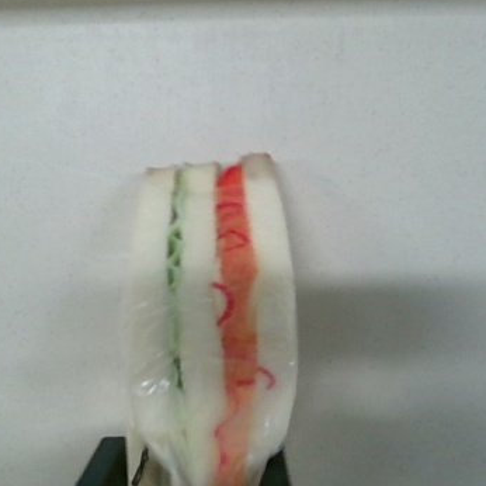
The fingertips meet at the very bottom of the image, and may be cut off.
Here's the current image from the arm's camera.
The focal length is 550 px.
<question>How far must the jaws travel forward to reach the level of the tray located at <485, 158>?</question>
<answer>Along the gripper's pointing direction, the tray located at <485, 158> lies ahead of the fingertips by 5.5 cm.</answer>
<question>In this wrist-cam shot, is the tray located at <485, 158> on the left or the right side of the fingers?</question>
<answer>In the photo, the tray located at <485, 158> is found to the right of the gripper.</answer>
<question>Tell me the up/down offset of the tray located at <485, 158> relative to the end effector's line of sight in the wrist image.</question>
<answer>In the tool frame, the up-or-down offset from the tool line to the tray located at <485, 158> is 9.4 cm up.</answer>
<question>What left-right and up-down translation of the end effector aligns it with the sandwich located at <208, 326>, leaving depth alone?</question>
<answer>In the plane perpendicular to the gripper's axis, the tool must move to align with the sandwich located at <208, 326> by 0.5 cm right and 4.5 cm up.</answer>
